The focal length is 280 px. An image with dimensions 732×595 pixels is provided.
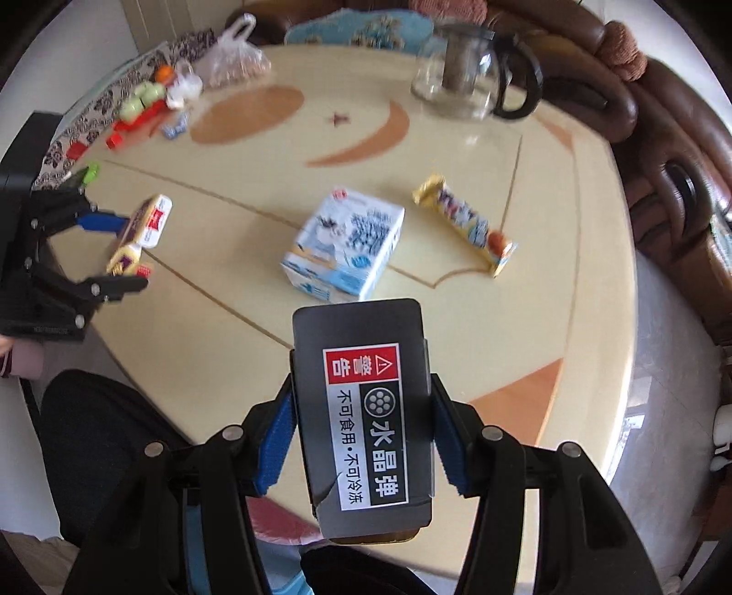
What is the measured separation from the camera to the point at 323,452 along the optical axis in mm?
96

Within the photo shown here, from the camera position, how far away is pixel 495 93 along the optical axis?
0.291 metres

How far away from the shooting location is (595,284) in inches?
9.22

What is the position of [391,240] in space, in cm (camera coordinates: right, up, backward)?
(2.2, 5.2, -20.8)

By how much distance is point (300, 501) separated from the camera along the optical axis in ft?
0.569

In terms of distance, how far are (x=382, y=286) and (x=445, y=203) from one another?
9.6 centimetres

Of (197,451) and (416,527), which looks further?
(416,527)

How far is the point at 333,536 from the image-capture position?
89 millimetres

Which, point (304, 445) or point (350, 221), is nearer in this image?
point (304, 445)

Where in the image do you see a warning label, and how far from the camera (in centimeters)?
(364, 412), 9.9 centimeters

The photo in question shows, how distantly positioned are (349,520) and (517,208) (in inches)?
12.66

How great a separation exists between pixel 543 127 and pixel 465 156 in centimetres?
23.7

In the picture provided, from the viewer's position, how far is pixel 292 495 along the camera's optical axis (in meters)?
0.175

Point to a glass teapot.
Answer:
(467, 78)

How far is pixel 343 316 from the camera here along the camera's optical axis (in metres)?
0.102

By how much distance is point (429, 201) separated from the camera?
24.3 centimetres

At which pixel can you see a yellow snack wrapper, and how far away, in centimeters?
[467,224], 23.0 centimeters

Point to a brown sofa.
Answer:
[664,137]

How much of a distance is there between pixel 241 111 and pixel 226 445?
49.2cm

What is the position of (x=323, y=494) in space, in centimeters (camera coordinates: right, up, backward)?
(-1.5, -7.3, -9.3)

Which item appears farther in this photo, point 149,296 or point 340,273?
point 149,296
